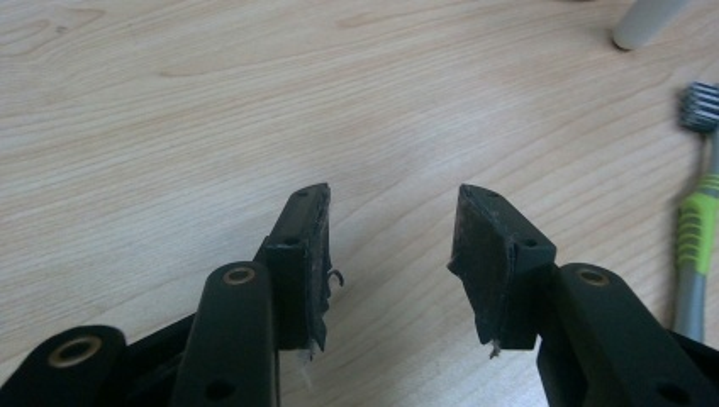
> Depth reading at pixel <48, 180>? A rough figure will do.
approx. 148 mm
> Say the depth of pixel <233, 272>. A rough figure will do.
approx. 74 mm
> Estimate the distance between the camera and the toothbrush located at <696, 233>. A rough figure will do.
approx. 147 mm
